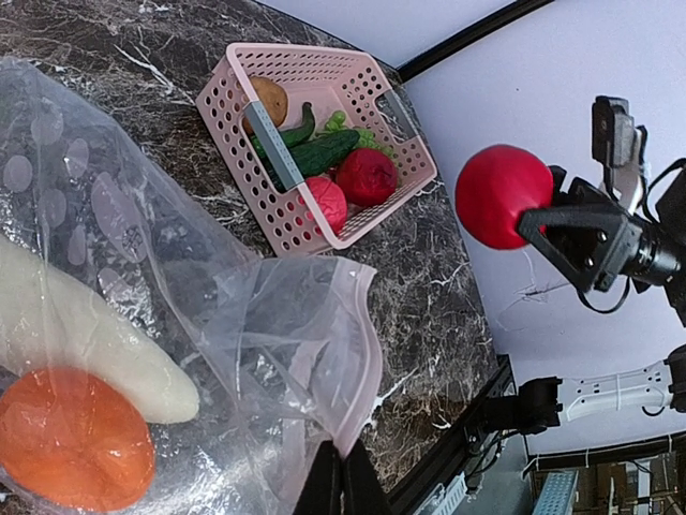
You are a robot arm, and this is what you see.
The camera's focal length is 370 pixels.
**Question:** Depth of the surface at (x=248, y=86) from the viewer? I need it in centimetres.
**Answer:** 28 cm

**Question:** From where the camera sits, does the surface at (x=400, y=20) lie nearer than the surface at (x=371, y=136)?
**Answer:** Nope

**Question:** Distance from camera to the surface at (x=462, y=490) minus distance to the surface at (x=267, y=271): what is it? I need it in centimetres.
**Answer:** 17 cm

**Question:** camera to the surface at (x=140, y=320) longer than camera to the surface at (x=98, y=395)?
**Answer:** Yep

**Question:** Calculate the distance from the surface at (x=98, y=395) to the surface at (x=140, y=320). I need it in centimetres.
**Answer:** 9 cm

